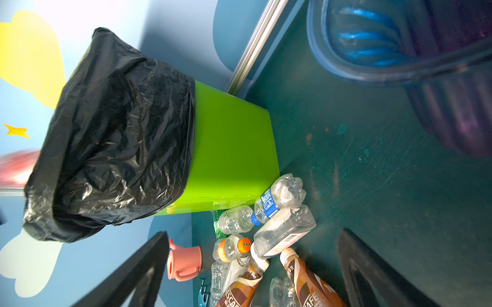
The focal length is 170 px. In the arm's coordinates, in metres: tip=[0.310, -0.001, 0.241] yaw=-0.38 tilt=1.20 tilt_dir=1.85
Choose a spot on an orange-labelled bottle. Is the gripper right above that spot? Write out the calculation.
Orange-labelled bottle: at (316, 294)
Spot straight below the gripper: (404, 221)
Offset right in the picture ≈ -0.111 m
Offset up in the picture ≈ -0.092 m
Picture right, in the arm's axes = (cos(yaw), sin(yaw)) = (cos(-0.38), sin(-0.38)) = (0.929, -0.371)
Picture up, in the arm's axes = (-sin(yaw), cos(yaw)) = (0.371, 0.929)
Move = offset right · picture right + offset up · picture up = -0.111 · (0.929, -0.371) + (-0.092) · (0.371, 0.929) = (-0.137, -0.044) m
Target = tip + move = (0.310, -0.001) + (-0.137, -0.044) = (0.173, -0.045) m
Length of the move = √((-0.137)² + (-0.044)²) = 0.144 m
Lined up (within 0.02 m)? 0.144 ≥ 0.02, so no
